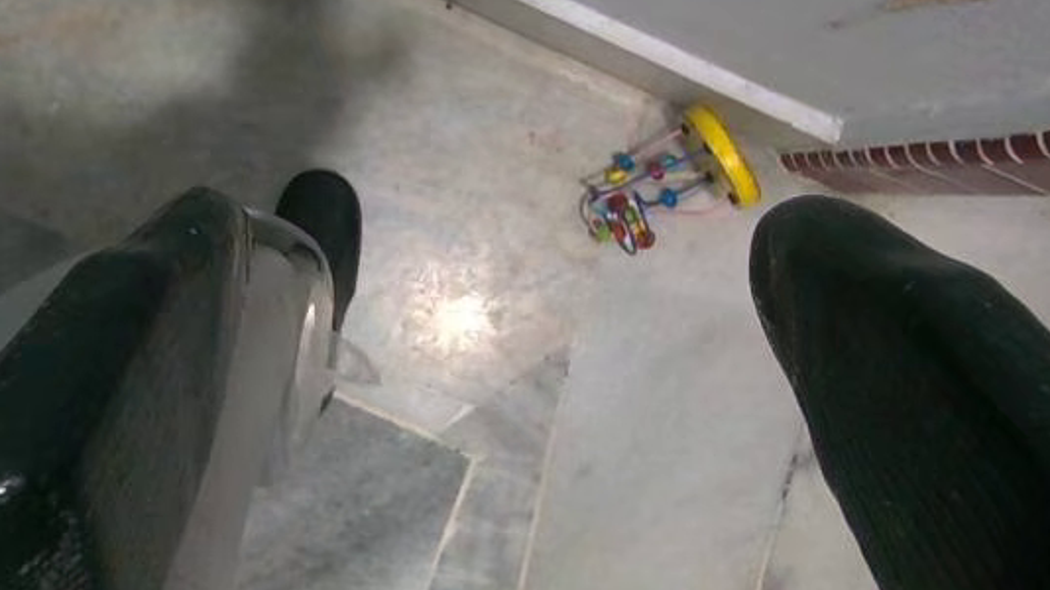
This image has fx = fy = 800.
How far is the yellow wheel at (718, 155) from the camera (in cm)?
58.1
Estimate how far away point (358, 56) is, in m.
0.643
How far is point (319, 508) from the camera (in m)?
0.641
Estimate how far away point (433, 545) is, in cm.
64.6
